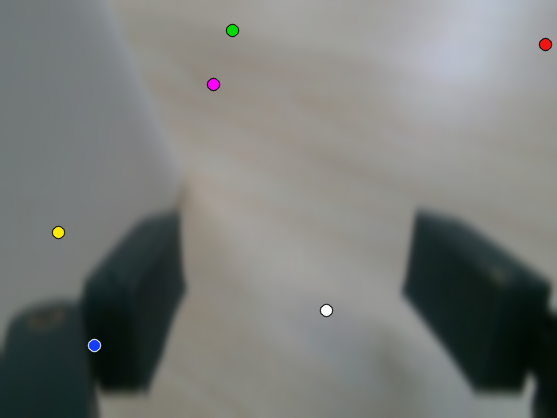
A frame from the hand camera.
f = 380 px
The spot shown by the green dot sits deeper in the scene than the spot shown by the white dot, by 10.3 centimetres.
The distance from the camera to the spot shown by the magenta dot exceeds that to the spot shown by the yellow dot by 11.4 centimetres.
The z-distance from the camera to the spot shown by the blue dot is 6.6 centimetres.
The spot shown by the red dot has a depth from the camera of 20.5 centimetres.
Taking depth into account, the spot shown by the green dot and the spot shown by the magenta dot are 5.2 centimetres apart.
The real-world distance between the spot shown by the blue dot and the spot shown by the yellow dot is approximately 5.0 centimetres.
